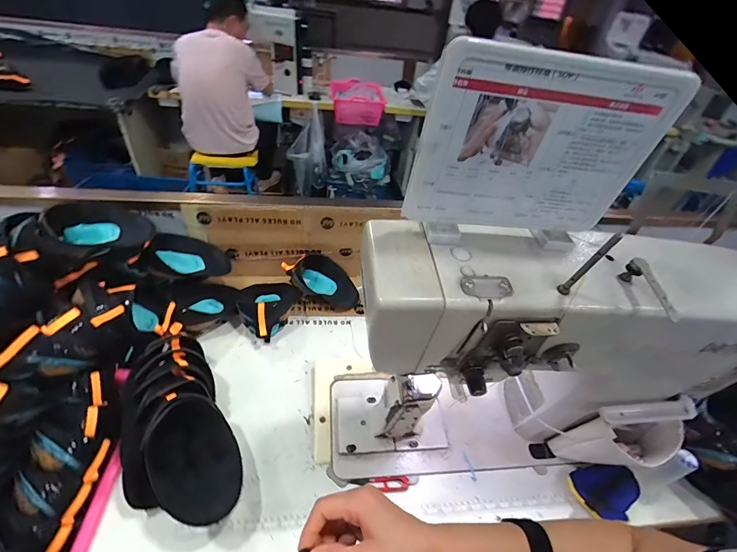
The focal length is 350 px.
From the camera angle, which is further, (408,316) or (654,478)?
(654,478)

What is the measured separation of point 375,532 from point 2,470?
52.7 cm

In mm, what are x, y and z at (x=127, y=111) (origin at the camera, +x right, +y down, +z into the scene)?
(-1510, -1032, 2211)

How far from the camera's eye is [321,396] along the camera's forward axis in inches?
27.41

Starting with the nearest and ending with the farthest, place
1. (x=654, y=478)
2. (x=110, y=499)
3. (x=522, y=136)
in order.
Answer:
1. (x=522, y=136)
2. (x=110, y=499)
3. (x=654, y=478)

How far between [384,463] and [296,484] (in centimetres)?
15.3

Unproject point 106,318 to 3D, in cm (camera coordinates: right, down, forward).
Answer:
(-47.6, 7.8, 64.2)

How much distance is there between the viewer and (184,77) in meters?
1.843

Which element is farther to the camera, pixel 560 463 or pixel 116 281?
pixel 116 281

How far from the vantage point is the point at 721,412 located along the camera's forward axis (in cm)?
73.9

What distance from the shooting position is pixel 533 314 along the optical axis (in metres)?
0.338

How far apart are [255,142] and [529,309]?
2157 millimetres

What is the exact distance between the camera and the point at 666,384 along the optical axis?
0.530m

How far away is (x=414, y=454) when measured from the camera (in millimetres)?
637

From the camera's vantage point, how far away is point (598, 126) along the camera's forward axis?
0.297 metres

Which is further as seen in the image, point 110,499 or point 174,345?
point 174,345

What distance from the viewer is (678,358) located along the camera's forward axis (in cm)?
45.2

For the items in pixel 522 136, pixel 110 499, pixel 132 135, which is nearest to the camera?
pixel 522 136

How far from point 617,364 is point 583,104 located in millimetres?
328

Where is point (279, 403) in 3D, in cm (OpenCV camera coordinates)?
(-17.5, 25.0, 69.1)

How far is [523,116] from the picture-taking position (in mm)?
287

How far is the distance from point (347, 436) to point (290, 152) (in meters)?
2.046

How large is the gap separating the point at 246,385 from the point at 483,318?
545 millimetres
